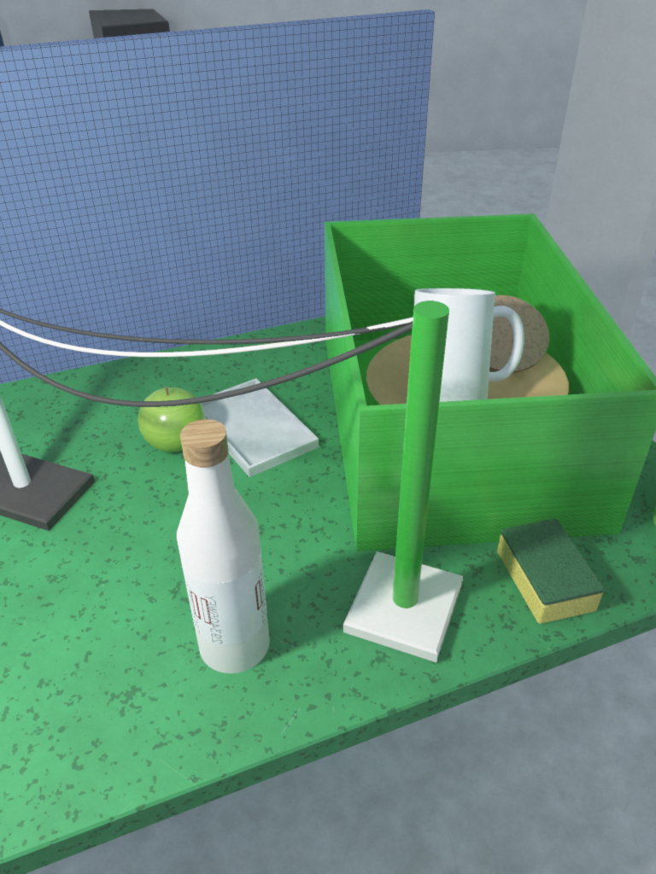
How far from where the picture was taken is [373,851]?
1068mm

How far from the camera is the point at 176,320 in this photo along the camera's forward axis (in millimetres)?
1200

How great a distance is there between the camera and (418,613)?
2.086ft

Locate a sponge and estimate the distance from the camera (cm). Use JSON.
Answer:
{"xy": [549, 570], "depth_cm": 64.9}

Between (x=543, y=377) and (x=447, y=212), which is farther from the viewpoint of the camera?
(x=447, y=212)

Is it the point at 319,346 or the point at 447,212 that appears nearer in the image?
the point at 319,346

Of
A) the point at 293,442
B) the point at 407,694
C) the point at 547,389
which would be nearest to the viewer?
the point at 407,694

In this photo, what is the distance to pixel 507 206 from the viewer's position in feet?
9.500

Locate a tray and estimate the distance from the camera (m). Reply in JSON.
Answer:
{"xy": [260, 429], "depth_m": 0.852}

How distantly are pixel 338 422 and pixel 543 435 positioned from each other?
10.85 inches

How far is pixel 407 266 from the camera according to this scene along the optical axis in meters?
0.936

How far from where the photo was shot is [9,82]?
918mm

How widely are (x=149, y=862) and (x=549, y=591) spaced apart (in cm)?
78.1

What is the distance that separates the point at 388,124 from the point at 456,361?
2.012 ft

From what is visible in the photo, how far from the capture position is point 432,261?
93.4 centimetres

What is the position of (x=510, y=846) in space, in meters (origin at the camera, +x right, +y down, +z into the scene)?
(0.265, 0.595, 1.072)

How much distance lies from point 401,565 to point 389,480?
83 mm

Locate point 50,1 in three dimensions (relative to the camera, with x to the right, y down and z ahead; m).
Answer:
(-1.084, -1.706, 2.888)

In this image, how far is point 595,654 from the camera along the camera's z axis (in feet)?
4.330
